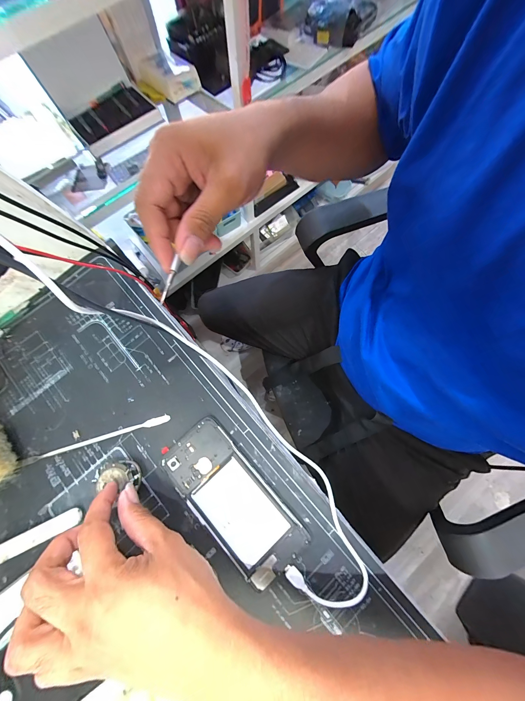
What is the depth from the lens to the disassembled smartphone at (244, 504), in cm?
26.3
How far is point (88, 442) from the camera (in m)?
0.274
